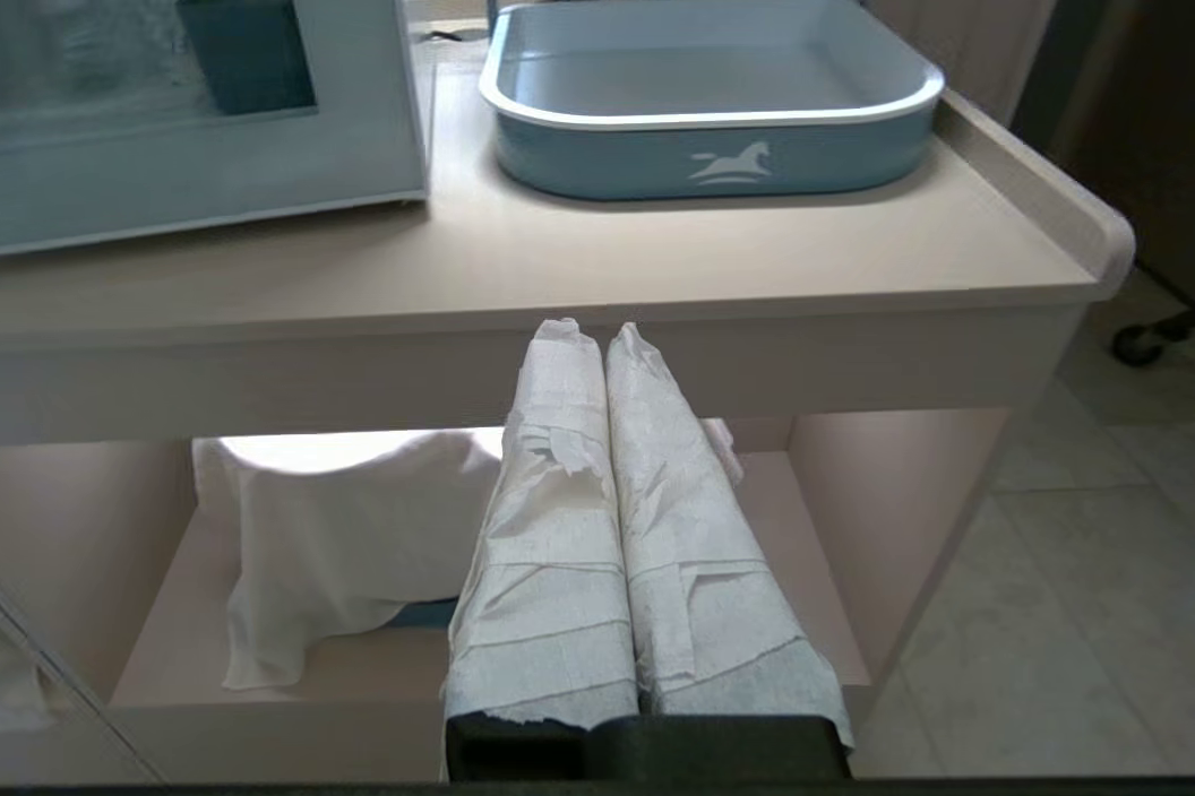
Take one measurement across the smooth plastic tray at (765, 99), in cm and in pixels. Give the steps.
Real size ≈ 31.1 cm
Opposite edges: (488, 99), (936, 99)
Apparent size = 936 - 488 = 448 px
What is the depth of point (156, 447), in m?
0.900
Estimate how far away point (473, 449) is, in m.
0.698
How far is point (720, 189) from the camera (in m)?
0.521
